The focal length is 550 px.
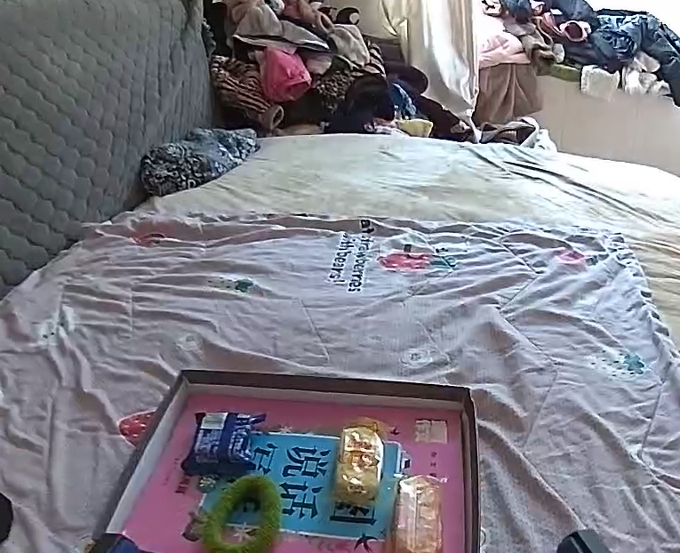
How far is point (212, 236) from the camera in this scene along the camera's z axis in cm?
94.3

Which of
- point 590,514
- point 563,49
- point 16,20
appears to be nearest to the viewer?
point 590,514

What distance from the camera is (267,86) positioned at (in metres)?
1.76

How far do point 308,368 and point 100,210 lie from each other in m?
0.81

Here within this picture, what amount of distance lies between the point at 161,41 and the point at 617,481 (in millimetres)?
1561

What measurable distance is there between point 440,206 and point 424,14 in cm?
161.2

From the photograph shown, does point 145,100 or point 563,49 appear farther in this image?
point 563,49

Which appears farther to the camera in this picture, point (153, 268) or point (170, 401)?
point (153, 268)

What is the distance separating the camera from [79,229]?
108.1 cm

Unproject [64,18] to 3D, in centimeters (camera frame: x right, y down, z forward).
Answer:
(-63.4, -64.0, 106.8)

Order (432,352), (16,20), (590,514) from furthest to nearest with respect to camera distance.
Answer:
(16,20) > (432,352) > (590,514)

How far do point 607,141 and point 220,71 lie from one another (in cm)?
194.7

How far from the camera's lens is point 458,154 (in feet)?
4.87

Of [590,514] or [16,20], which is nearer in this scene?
[590,514]

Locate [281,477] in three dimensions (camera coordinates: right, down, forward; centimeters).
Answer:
(-5.3, 17.8, 46.1)

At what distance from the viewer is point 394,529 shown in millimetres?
377

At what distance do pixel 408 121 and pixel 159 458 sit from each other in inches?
68.23

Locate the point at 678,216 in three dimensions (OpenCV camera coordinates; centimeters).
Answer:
(78.8, -17.8, 110.9)

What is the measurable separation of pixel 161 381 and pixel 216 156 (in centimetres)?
89.6

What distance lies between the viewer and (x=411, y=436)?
0.50m

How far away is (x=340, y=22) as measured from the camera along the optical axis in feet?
7.50

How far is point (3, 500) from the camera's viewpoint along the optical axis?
151 mm

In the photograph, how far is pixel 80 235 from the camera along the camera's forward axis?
3.544 feet
